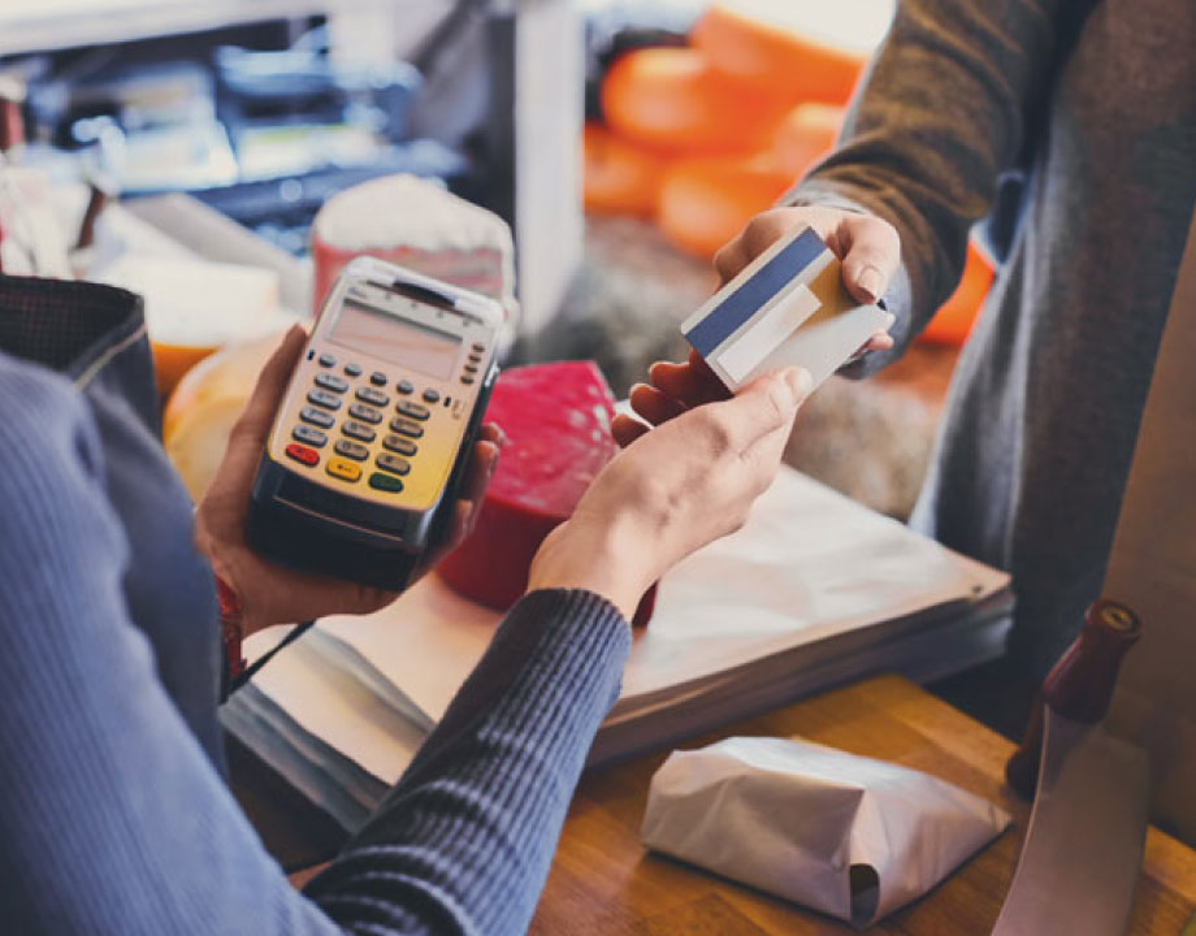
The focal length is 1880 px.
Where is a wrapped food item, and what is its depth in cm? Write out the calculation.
Position in the image: (536, 476)
Edges: (484, 603), (580, 362)
Apparent size = √((580 − 484)² + (603 − 362)²) = 259 px
Actual size ≈ 14.2 cm
Depth = focal length × actual size ÷ apparent size = 1880 × 14.2 ÷ 259 = 103.1 cm
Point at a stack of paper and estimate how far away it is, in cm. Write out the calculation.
Position in the image: (679, 664)
Edges: (230, 729), (997, 573)
Apparent size = √((997 − 230)² + (729 − 573)²) = 783 px
Actual size ≈ 42.0 cm
Depth = focal length × actual size ÷ apparent size = 1880 × 42.0 ÷ 783 = 100.8 cm
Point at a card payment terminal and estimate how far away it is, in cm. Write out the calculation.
Position in the image: (376, 427)
Edges: (319, 572), (433, 281)
Apparent size = √((433 − 319)² + (572 − 281)²) = 313 px
Actual size ≈ 14.9 cm
Depth = focal length × actual size ÷ apparent size = 1880 × 14.9 ÷ 313 = 89.5 cm
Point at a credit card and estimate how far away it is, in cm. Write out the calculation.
Position in the image: (783, 316)
Edges: (689, 342), (879, 306)
Apparent size = √((879 − 689)² + (342 − 306)²) = 193 px
Actual size ≈ 9.2 cm
Depth = focal length × actual size ÷ apparent size = 1880 × 9.2 ÷ 193 = 89.6 cm
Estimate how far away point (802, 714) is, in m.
1.006
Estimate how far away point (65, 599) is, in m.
0.584
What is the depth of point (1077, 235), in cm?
120.1
